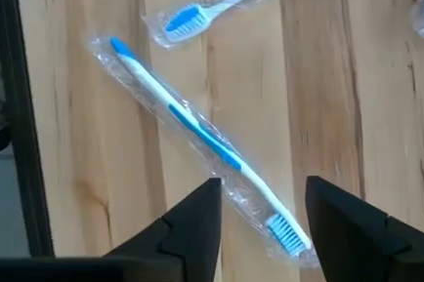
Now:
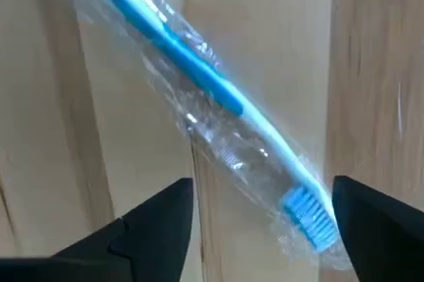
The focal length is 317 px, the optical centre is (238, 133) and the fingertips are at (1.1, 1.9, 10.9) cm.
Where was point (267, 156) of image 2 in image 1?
[258, 196]
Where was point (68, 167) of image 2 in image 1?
[145, 202]
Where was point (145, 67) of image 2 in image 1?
[189, 145]
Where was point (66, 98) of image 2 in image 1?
[148, 162]
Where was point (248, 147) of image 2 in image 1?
[247, 190]
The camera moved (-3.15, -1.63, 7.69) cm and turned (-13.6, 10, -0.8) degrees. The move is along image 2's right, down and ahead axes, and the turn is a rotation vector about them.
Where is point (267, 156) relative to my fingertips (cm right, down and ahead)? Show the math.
Match in image 1: (258, 196)
Lens distortion: small
Without the rotation = (258, 196) rotated by (13.6, -10, 0.8) degrees = (202, 120)
Parallax in x = 202 - 267 = -65 px
Pixels from centre = 202 - 238 = -36 px
Depth = (focal length × move right - pixels from centre × move ahead) / parallax = (317 × (-3.15) - (-36) × 7.69) / (-65) = (-998.55 - (-276.84)) / (-65) = -721.71 / (-65) = 11.1 cm
Right of the camera = (x - centre x) × depth / focal length = (267 - 238) × 11.1 / 317 = 1.0 cm
Down from the camera = (y - centre y) × depth / focal length = (156 - 133) × 11.1 / 317 = 0.8 cm
Offset = (right, down, depth) - fingertips = (1.0, 0.8, 11.1) - (1.1, 1.9, 10.9) = (-0.1, -1.1, 0.2) cm
If I closed now, would that point be between the fingertips? maybe
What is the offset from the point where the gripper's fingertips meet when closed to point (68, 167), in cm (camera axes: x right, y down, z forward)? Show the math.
Match in image 1: (145, 202)
Lens distortion: small
Without the rotation = (145, 202) rotated by (13.6, -10, 0.8) degrees = (83, 126)
Parallax in y = 126 - 167 = -41 px
Pixels from centre = 126 - 133 = -7 px
Depth = (focal length × move down - pixels from centre × move ahead) / parallax = (317 × (-1.63) - (-7) × 7.69) / (-41) = (-516.71 - (-53.83)) / (-41) = -462.88 / (-41) = 11.3 cm
Right of the camera = (x - centre x) × depth / focal length = (68 - 238) × 11.3 / 317 = -6.1 cm
Down from the camera = (y - centre y) × depth / focal length = (167 - 133) × 11.3 / 317 = 1.2 cm
Offset = (right, down, depth) - fingertips = (-6.1, 1.2, 11.3) - (1.1, 1.9, 10.9) = (-7.2, -0.7, 0.4) cm
If I closed now, would that point be between the fingertips? no
